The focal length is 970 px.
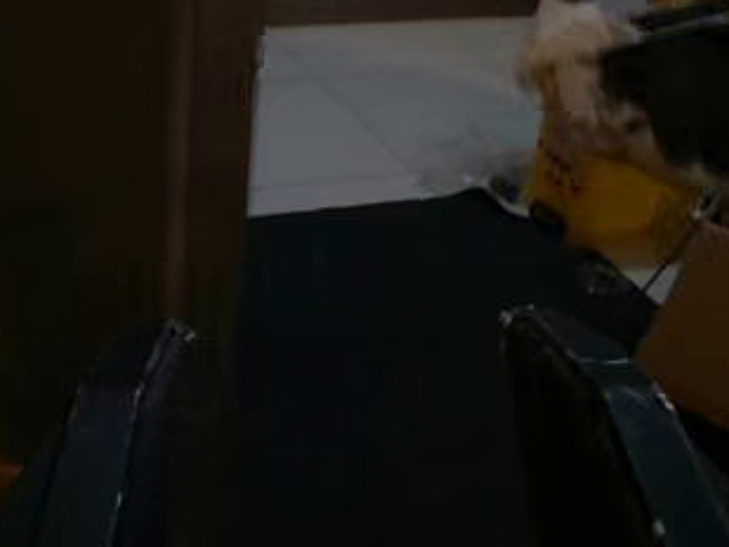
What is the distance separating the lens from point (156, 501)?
8.3 cm

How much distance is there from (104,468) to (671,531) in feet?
0.14

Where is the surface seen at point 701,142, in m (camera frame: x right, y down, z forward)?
(0.050, -0.020, 0.145)

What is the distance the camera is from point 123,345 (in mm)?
94

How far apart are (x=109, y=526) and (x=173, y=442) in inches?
0.67

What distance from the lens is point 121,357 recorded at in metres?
0.09

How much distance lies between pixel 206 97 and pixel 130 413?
56.1cm

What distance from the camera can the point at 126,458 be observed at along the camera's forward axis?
78mm

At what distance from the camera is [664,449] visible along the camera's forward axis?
0.268 ft

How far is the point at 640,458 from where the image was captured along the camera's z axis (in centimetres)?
8.0

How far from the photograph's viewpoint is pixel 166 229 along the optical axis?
668mm

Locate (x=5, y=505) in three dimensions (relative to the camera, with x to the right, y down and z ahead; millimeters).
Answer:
(-29, 19, 77)

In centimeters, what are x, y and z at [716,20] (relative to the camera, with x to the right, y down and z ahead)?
(4.9, -3.5, 13.5)

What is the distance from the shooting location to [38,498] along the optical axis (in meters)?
0.08

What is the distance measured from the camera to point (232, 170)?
0.66 meters
